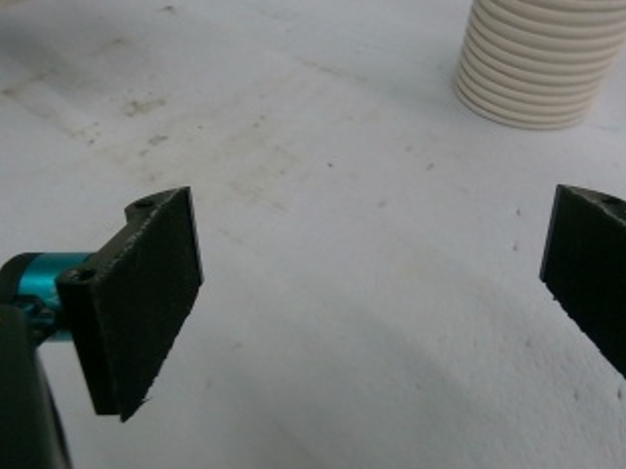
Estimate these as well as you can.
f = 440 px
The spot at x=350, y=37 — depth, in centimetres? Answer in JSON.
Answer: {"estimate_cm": 27.2}
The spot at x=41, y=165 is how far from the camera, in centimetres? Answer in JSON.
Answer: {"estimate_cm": 20.1}
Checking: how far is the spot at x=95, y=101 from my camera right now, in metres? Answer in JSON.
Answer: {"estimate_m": 0.232}
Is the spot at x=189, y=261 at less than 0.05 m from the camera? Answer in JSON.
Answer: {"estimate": false}
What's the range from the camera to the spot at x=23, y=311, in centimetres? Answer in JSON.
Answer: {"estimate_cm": 6.8}
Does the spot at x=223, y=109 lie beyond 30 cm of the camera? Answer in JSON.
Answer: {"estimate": false}
